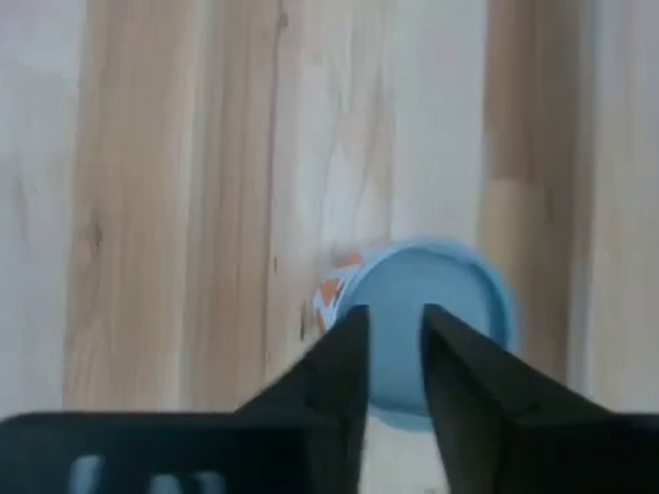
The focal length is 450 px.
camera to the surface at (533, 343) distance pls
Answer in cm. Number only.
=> 21.5
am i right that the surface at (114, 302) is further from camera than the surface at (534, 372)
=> Yes
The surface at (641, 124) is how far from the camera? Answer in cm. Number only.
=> 18.1
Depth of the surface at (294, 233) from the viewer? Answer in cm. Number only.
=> 19.5
